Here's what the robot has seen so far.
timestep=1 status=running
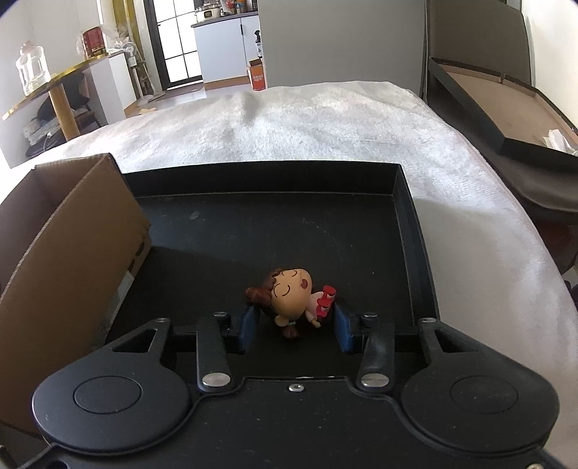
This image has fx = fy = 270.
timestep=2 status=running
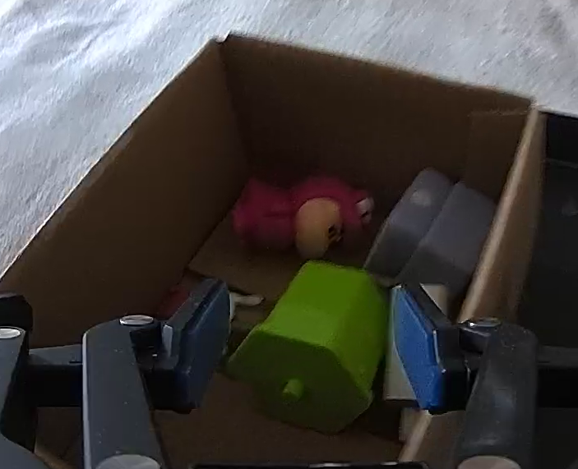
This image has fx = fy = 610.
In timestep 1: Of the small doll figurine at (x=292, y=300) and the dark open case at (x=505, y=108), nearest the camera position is the small doll figurine.
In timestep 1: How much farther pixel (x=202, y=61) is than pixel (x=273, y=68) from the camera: 87 centimeters.
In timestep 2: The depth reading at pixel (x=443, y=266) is 24 centimeters.
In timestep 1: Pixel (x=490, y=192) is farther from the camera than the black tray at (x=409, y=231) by 4 centimeters.
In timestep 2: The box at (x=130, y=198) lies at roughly 25 centimeters from the camera.
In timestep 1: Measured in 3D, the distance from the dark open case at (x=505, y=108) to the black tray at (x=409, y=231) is 51 centimeters.
